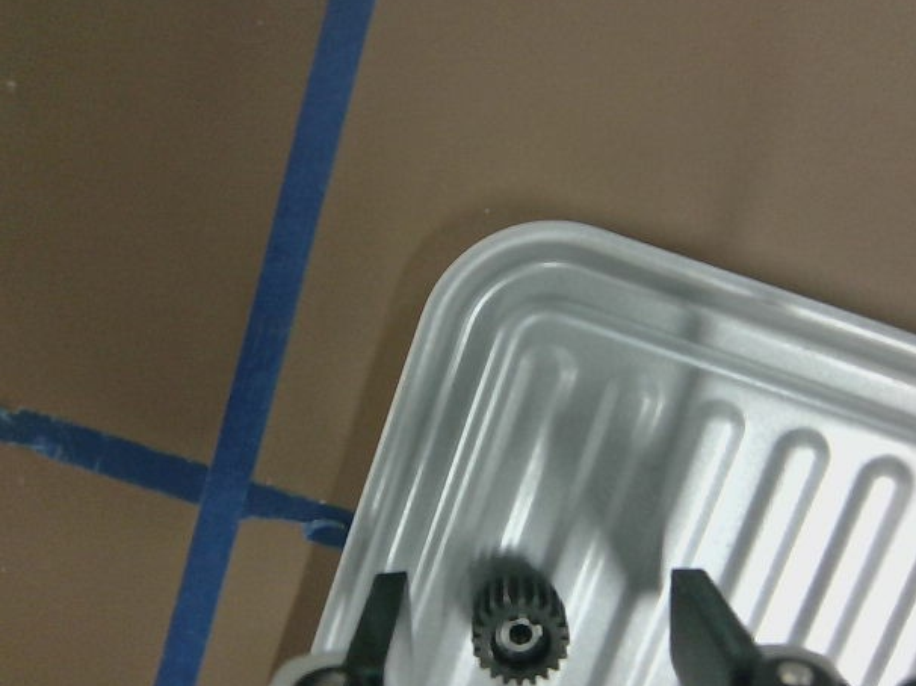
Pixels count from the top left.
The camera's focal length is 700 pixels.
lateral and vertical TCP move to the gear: 0.004 m to the left, then 0.005 m down.
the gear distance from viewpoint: 0.157 m.
